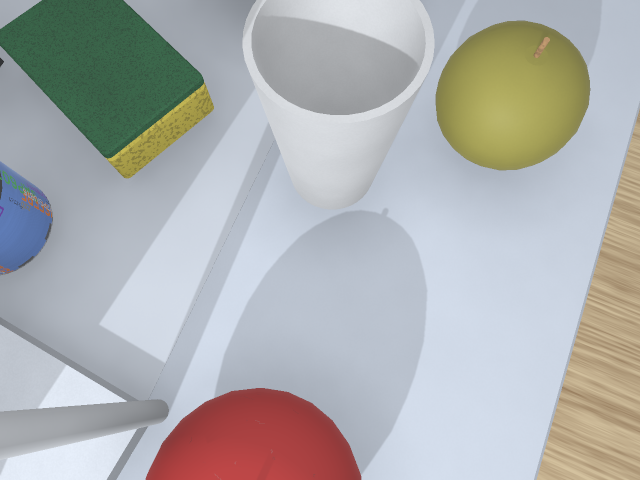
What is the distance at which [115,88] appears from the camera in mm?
246

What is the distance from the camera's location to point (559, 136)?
0.723 ft

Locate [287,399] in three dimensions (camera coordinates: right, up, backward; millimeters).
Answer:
(-12, -60, -184)

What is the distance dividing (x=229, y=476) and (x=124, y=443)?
8.3 centimetres

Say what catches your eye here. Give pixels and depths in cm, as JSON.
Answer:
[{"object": "cup", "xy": [336, 79], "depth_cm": 22.8}]

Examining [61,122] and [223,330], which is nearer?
[223,330]

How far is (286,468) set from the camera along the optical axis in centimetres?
15.9

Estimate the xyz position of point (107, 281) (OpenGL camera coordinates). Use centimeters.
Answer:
(-10.8, -2.1, -24.9)

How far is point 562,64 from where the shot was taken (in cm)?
21.1

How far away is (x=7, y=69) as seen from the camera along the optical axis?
28.6cm

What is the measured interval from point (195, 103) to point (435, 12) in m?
0.156

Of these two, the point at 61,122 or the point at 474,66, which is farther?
the point at 61,122

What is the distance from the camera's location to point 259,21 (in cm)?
17.2

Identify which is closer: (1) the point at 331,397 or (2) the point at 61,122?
(1) the point at 331,397

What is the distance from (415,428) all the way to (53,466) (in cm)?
16.1

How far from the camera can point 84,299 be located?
24.7 centimetres

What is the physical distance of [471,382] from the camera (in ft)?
0.771
